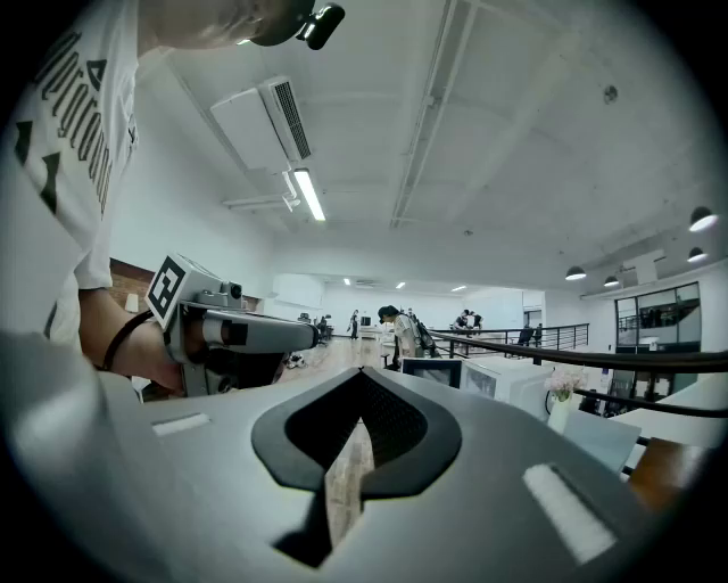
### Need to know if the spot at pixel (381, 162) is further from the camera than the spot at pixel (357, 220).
no

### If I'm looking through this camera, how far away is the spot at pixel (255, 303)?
~346 centimetres

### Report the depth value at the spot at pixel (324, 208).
~341 centimetres

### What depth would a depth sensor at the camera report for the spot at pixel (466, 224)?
~380 centimetres

